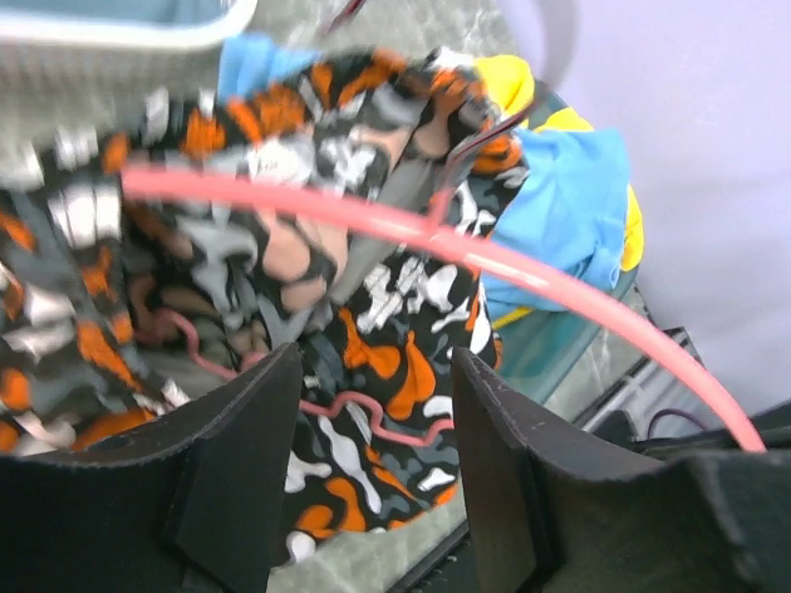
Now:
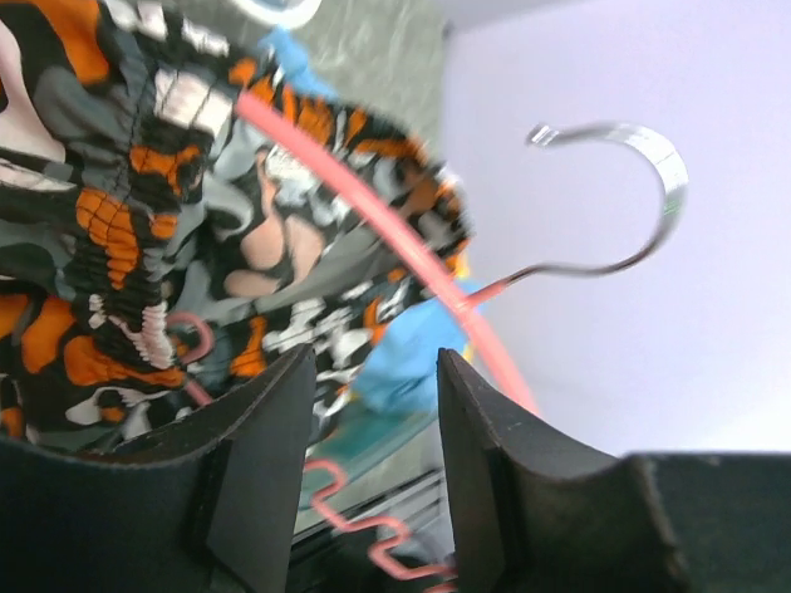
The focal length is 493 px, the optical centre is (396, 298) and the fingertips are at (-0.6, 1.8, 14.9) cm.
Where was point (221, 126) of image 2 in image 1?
[117, 218]
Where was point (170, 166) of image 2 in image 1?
[102, 280]
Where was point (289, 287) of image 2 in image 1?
[338, 274]
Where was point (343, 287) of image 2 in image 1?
[395, 243]
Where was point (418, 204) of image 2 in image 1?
[448, 105]
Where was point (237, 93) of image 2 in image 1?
[118, 178]
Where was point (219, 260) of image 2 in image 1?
[269, 288]
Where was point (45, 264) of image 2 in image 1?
[89, 398]
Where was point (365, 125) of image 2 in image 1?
[333, 73]
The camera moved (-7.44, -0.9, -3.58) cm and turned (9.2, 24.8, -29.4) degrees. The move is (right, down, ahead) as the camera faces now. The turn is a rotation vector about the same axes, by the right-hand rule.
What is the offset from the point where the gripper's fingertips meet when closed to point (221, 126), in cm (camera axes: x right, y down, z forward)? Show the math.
In image 1: (117, 218)
Lens distortion: small
Corrected for the turn = (117, 218) rotated by (-9.2, -24.8, 29.4) degrees = (-148, 40)
Shift in x = -148 - 221 = -369 px
Pixels from centre = -148 - 396 = -544 px
Depth = (focal length * move right - pixels from centre * move ahead) / shift = (493 * (-7.44) - (-544) * (-3.58)) / (-369) = (-3667.92 - 1947.52) / (-369) = -5615.44 / (-369) = 15.2 cm
Right of the camera = (x - centre x) * depth / focal length = (221 - 396) * 15.2 / 493 = -5.4 cm
Down from the camera = (y - centre y) * depth / focal length = (126 - 298) * 15.2 / 493 = -5.3 cm
Offset = (right, down, depth) - fingertips = (-5.4, -5.3, 15.2) - (-0.6, 1.8, 14.9) = (-4.8, -7.1, 0.3) cm
Would the fingertips close on that exact spot? no
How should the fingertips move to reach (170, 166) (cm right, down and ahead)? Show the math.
In image 1: (102, 280)
Lens distortion: small
Corrected for the turn = (102, 280) rotated by (-9.2, -24.8, 29.4) degrees = (-238, 90)
Shift in x = -238 - 170 = -408 px
Pixels from centre = -238 - 396 = -634 px
Depth = (focal length * move right - pixels from centre * move ahead) / shift = (493 * (-7.44) - (-634) * (-3.58)) / (-408) = (-3667.92 - 2269.72) / (-408) = -5937.64 / (-408) = 14.6 cm
Right of the camera = (x - centre x) * depth / focal length = (170 - 396) * 14.6 / 493 = -6.7 cm
Down from the camera = (y - centre y) * depth / focal length = (166 - 298) * 14.6 / 493 = -3.9 cm
Offset = (right, down, depth) - fingertips = (-6.7, -3.9, 14.6) - (-0.6, 1.8, 14.9) = (-6.1, -5.7, -0.3) cm
Would the fingertips close on that exact spot? no
